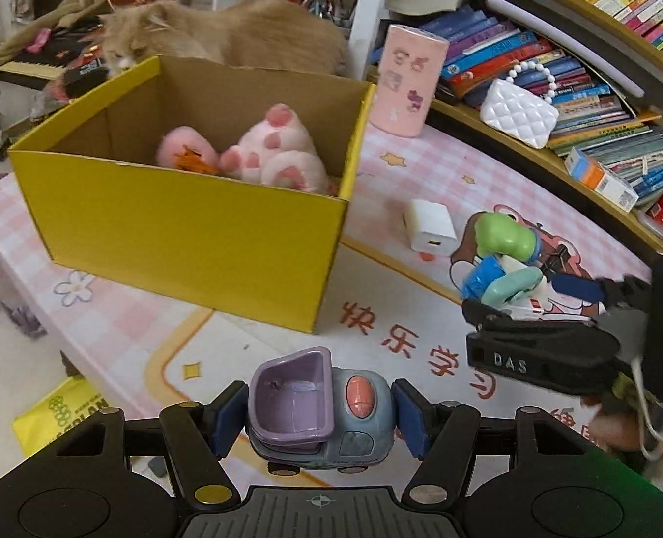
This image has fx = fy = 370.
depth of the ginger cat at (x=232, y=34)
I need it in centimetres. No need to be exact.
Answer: I'd say 43 cm.
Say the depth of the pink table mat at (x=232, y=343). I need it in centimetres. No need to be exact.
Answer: The pink table mat at (x=232, y=343) sits about 24 cm away.
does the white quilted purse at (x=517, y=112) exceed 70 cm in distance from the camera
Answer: No
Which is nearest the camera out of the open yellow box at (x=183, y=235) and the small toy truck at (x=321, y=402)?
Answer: The small toy truck, I think.
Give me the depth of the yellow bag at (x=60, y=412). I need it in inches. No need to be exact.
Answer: Depth: 30 in.
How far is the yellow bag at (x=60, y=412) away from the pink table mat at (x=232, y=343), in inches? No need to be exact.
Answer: It's about 36 in.
